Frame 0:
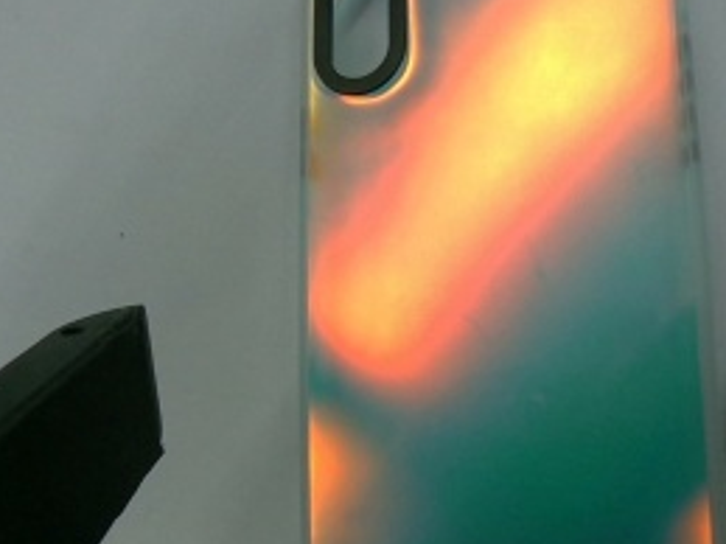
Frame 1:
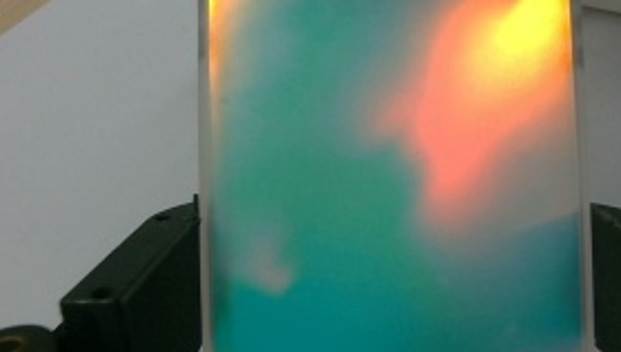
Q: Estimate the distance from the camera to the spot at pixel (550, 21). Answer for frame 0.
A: 12.1 centimetres.
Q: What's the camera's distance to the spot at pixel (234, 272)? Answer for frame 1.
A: The depth is 8.1 centimetres.
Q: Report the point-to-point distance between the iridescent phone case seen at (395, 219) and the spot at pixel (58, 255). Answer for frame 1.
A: roughly 19.5 centimetres
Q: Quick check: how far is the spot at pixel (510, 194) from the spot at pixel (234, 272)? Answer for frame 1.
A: Best guess: 4.8 centimetres.
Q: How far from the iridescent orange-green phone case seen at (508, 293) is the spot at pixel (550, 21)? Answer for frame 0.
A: Around 5.9 centimetres.
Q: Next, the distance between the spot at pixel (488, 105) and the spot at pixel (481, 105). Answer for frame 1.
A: Estimated: 0.1 centimetres.
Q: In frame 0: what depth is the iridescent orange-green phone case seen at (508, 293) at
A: 10.4 centimetres or so.
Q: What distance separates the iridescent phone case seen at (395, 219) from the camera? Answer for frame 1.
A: Looks like 7.9 centimetres.
